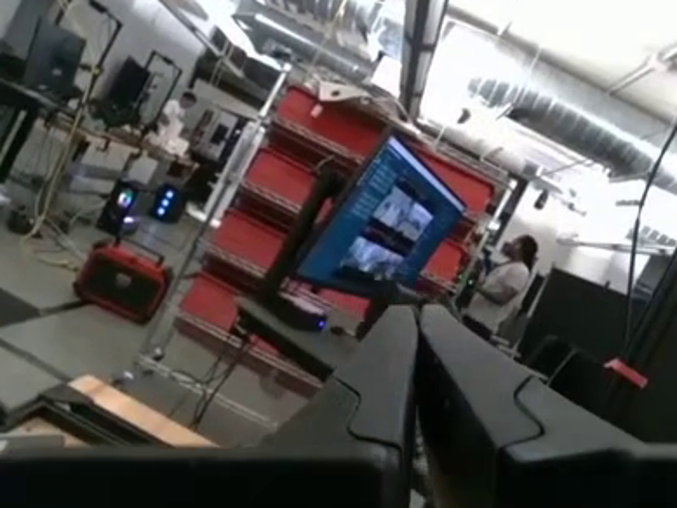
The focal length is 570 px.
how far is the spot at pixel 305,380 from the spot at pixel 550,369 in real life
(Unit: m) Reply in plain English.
My estimate is 2.65 metres.
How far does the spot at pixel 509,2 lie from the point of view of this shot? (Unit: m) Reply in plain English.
That's 3.60 metres.
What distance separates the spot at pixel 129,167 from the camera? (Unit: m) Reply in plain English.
Somewhere near 4.96 metres.
